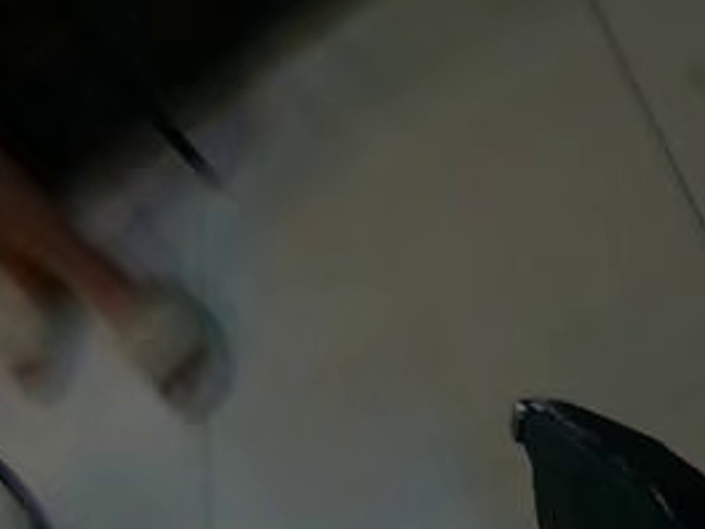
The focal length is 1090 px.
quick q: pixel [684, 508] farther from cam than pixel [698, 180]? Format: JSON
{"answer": false}
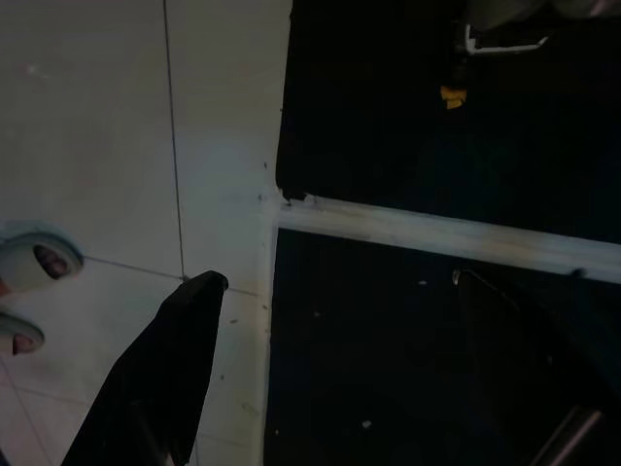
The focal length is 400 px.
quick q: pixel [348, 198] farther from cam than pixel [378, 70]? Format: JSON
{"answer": true}
